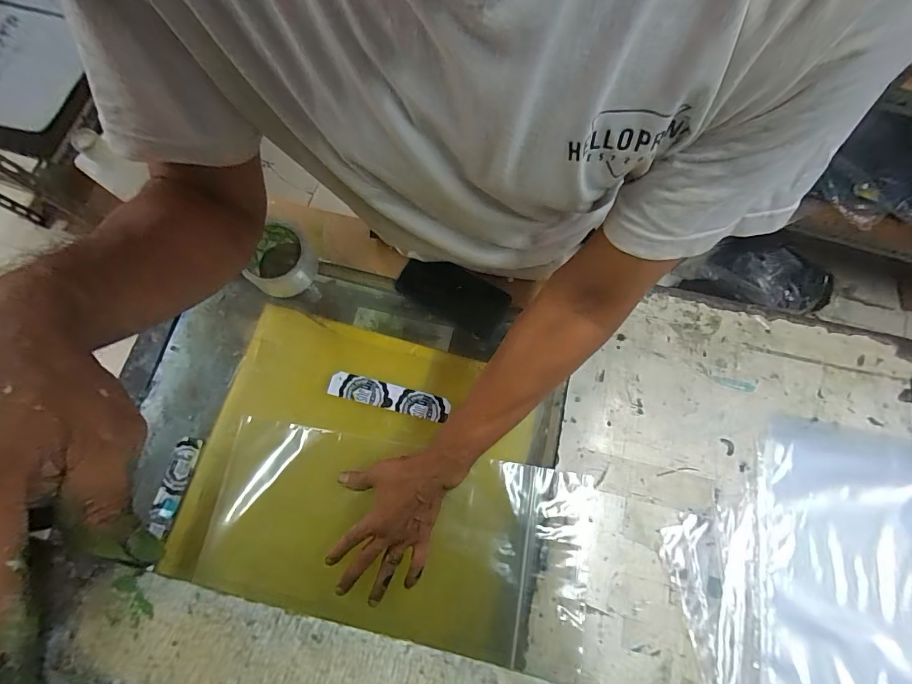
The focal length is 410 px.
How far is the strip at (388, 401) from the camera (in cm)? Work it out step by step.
Endpoints: (329, 381), (449, 412)
Physical size ≈ 16.2 cm
Size in the image = √((449 - 329)² + (412 - 381)²) = 124 px
Distance from the camera = focal length · physical size / size in the image = 410 · 16.2 / 124 = 53.6 cm
